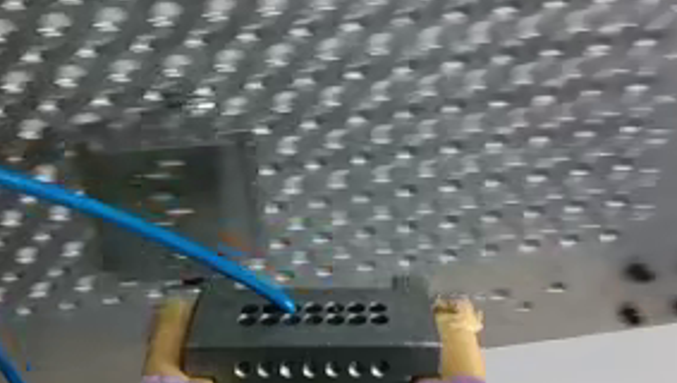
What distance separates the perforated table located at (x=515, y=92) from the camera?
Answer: 30 centimeters.
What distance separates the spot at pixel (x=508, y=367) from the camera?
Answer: 39 centimeters.
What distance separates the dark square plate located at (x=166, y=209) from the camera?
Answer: 30 centimeters.
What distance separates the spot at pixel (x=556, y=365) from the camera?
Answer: 40 centimeters.
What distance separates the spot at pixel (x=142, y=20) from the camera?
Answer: 26 centimeters.
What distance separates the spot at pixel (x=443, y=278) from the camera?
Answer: 35 centimeters.
